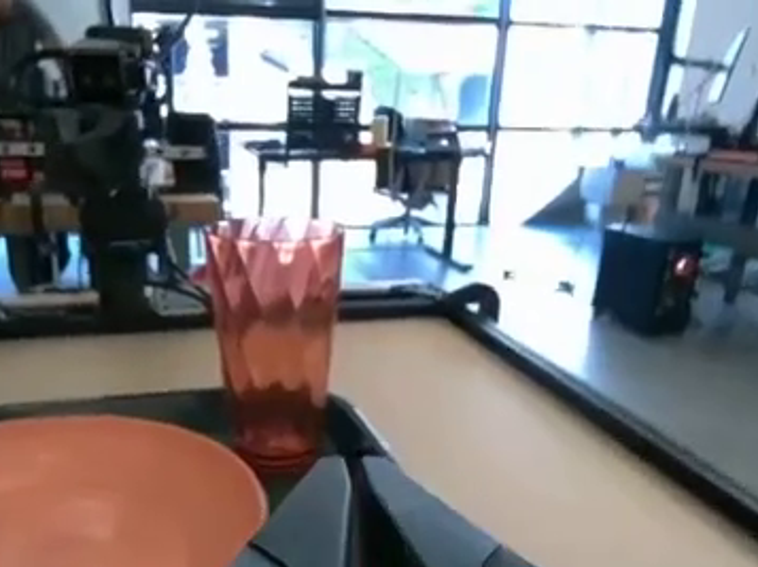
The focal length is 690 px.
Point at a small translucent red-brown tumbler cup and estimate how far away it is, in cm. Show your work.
Position in the image: (272, 268)
Edges: (219, 340), (329, 347)
Span in the image = √((329 - 219)² + (347 - 340)²) = 110 px
Real span ≈ 7.4 cm
Distance from the camera = focal length · real span / span in the image = 690 · 7.4 / 110 = 46.4 cm
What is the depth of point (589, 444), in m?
0.53
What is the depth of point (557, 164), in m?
5.45
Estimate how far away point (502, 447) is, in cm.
52.4
